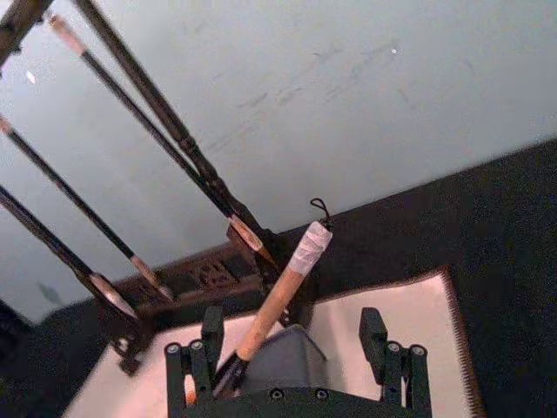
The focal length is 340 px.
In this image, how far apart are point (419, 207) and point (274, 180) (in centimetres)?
18.6

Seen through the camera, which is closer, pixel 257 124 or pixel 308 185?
pixel 257 124

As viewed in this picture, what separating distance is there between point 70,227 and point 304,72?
52.5 cm

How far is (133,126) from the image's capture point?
0.465m

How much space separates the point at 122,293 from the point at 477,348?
0.375 metres

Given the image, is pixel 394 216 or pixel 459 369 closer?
pixel 459 369

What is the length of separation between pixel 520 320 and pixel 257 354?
0.191 meters

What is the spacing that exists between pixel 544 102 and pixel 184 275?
1.383 feet

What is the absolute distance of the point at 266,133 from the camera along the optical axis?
0.425 meters

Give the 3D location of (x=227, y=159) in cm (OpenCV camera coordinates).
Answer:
(-6.6, -6.7, 46.2)

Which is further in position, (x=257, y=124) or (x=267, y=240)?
(x=257, y=124)

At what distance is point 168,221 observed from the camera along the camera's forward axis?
565mm

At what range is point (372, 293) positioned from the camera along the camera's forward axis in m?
0.317

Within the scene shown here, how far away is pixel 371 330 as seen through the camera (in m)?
0.147

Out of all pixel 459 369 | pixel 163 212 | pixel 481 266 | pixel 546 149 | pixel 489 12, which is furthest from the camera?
pixel 163 212

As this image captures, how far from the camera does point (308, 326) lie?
13.01 inches

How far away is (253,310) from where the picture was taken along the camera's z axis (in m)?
0.395

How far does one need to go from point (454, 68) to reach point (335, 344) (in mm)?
287

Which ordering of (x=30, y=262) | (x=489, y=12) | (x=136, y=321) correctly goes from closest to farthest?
(x=489, y=12), (x=136, y=321), (x=30, y=262)

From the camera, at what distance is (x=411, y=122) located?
0.375 m

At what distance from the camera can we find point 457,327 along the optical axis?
250mm

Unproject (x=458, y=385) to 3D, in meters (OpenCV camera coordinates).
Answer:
(0.119, 0.116, 0.223)

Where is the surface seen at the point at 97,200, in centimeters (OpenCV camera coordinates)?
(-30.2, -1.4, 57.4)
